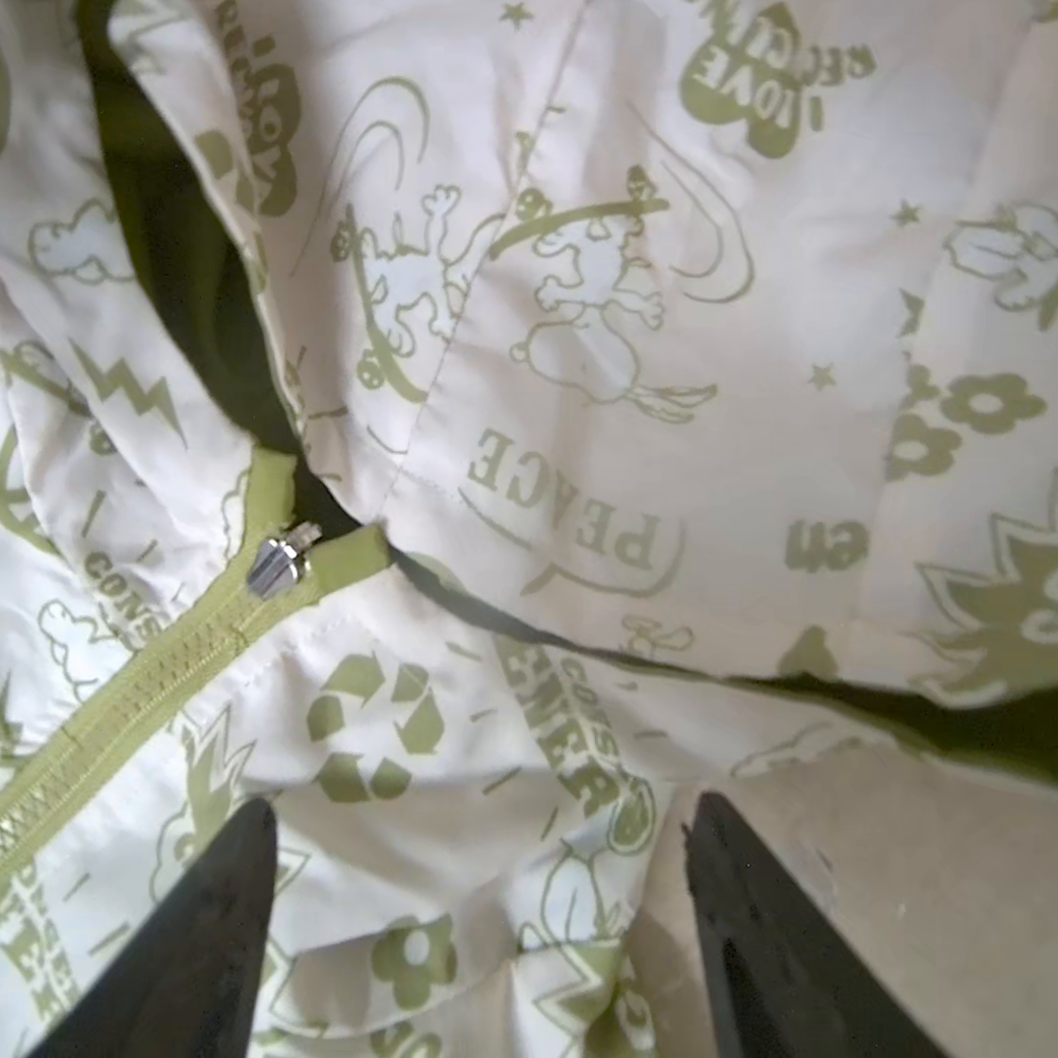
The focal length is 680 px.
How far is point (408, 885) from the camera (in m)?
0.131
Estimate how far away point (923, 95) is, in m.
0.159
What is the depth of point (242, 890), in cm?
7.8
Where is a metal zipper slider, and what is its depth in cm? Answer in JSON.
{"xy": [281, 565], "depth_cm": 15.1}
